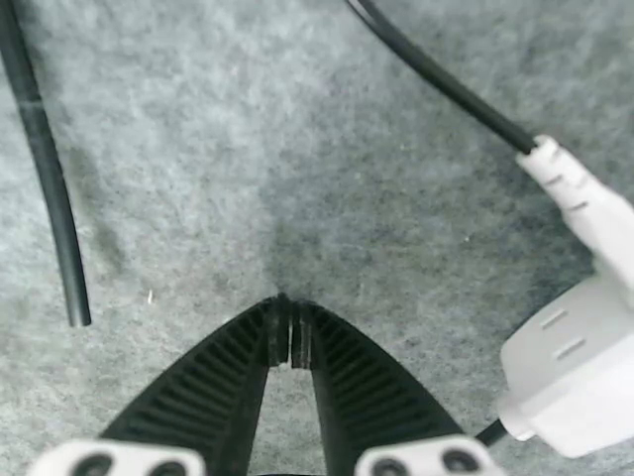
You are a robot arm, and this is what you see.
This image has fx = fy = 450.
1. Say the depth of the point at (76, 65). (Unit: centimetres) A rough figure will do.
~9cm
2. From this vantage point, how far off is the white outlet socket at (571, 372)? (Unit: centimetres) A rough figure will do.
~10cm
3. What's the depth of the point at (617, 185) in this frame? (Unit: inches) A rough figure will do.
~4in
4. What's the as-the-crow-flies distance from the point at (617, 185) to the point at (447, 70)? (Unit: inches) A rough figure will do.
~2in
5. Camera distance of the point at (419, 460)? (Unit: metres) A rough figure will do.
~0.07m
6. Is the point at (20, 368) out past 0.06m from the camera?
yes
